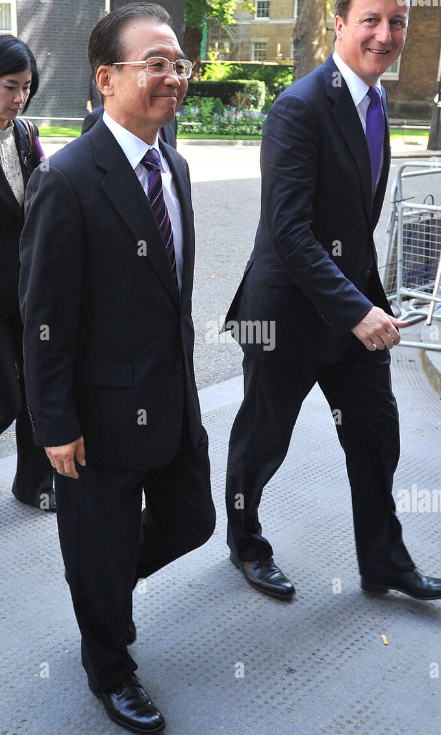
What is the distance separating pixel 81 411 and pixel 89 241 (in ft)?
1.58

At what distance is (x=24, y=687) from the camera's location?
9.09 feet

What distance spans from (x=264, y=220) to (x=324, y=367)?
0.58 metres

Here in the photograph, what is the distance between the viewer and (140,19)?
2267 millimetres

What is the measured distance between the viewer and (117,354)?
2403 millimetres

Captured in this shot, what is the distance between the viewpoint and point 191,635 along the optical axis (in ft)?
10.1

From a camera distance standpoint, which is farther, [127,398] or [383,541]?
[383,541]

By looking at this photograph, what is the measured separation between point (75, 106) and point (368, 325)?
2306 centimetres

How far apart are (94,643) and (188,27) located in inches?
1296

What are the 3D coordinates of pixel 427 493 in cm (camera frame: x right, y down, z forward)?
(100, 61, 420)

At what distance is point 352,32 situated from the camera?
2.80 meters

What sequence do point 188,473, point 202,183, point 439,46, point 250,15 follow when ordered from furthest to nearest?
point 250,15
point 439,46
point 202,183
point 188,473

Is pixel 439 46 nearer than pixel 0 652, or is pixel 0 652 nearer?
pixel 0 652

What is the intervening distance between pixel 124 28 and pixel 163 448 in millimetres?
1141

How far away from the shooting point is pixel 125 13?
228 cm

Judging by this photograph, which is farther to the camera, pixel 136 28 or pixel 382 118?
pixel 382 118

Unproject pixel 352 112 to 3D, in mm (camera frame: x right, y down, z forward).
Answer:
(439, -847, 2864)

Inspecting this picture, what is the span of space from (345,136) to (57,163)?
3.42 ft

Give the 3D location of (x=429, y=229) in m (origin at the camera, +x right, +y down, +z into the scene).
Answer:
(1.62, -1.07, 6.70)

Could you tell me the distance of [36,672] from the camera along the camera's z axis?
9.35ft

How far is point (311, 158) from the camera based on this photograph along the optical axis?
9.18 feet

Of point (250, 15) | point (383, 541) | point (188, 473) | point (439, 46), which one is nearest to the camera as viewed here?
point (188, 473)

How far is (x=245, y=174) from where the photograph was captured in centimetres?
1514
